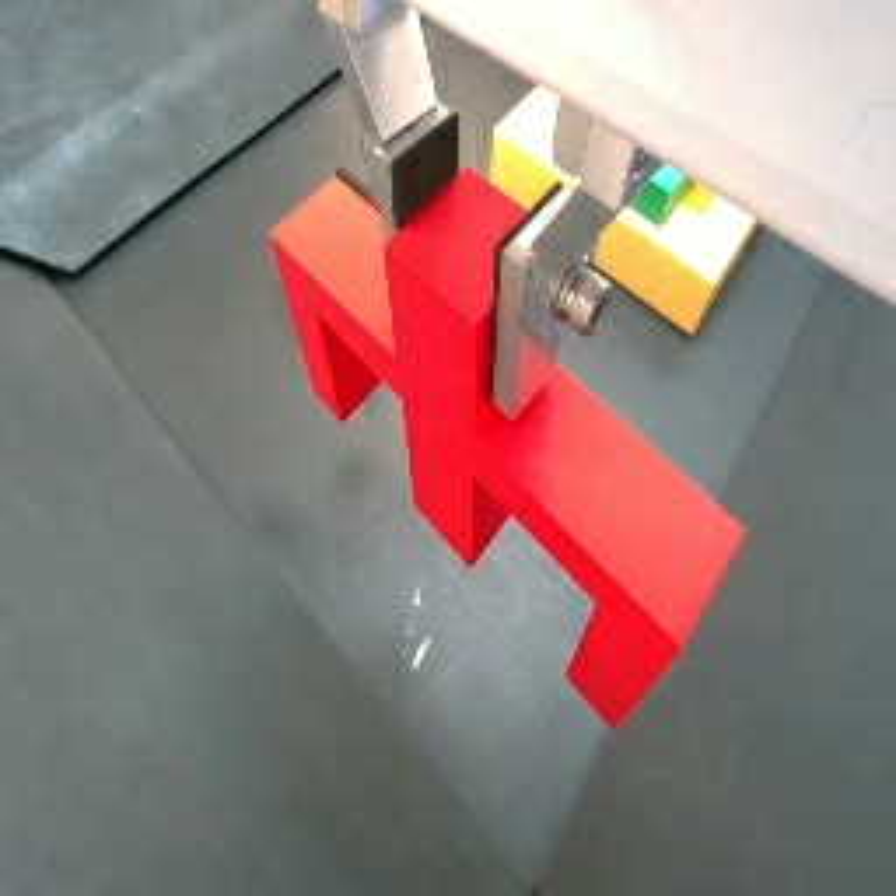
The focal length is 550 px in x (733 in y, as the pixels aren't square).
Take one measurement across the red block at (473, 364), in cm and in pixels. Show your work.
Actual span ≈ 15.2 cm
Edges: (322, 193), (697, 618)
Span in the image = √((697 - 322)² + (618 - 193)²) = 567 px
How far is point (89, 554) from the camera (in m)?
0.35
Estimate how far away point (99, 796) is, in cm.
29.2
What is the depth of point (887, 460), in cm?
34.5
